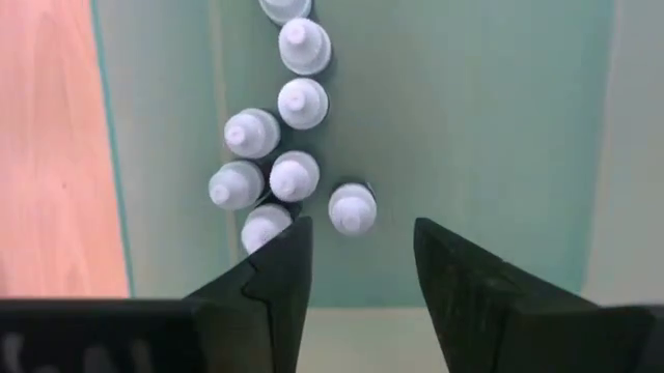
Swiping the white-capped bottle at column 236, row 185 toward the gripper: right or left, from the camera's view?
A. left
B. right
B.

Which sideways direction, right or left, would not bring the gripper nearer to the white-capped bottle at column 236, row 185 as the camera sees it?
A. right
B. left
A.

